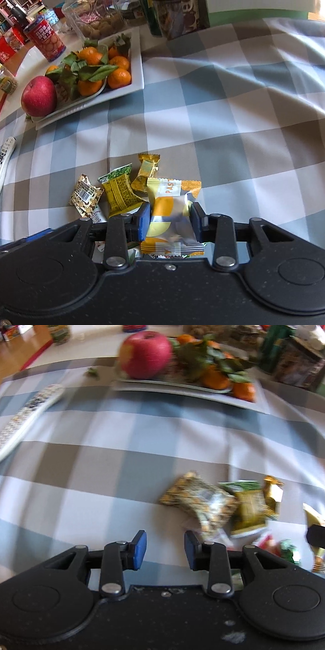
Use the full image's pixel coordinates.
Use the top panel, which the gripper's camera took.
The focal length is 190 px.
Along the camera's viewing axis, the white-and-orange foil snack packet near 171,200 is 6 inches out.
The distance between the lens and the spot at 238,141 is 9 inches.
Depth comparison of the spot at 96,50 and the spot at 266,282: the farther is the spot at 96,50.
